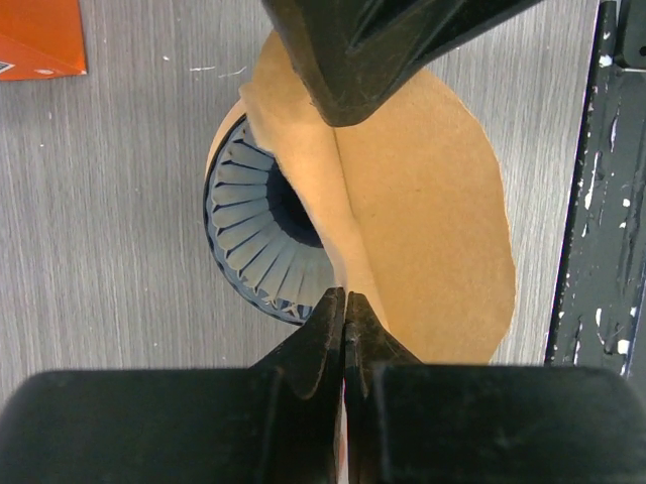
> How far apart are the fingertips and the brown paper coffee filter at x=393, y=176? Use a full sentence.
The brown paper coffee filter at x=393, y=176 sits 4.4 centimeters from the gripper's fingertips.
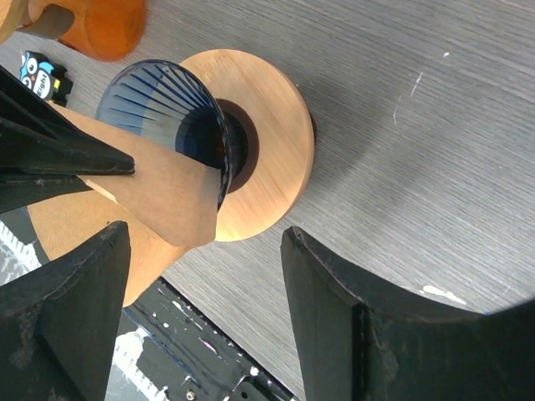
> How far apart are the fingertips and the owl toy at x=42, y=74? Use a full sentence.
The owl toy at x=42, y=74 sits 37.1 centimeters from the gripper's fingertips.
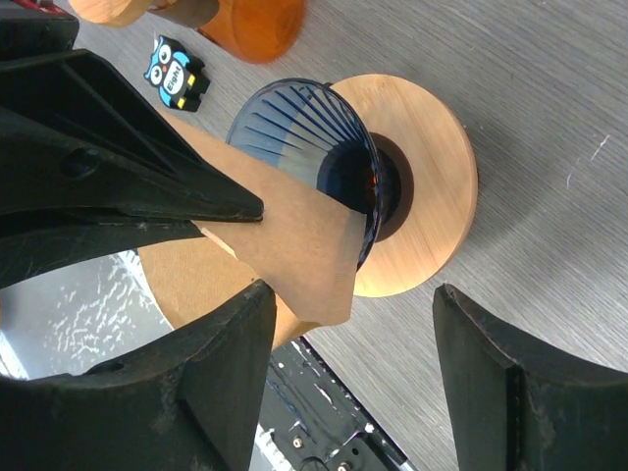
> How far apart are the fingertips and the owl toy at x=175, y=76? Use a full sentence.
The owl toy at x=175, y=76 sits 35.8 centimeters from the gripper's fingertips.
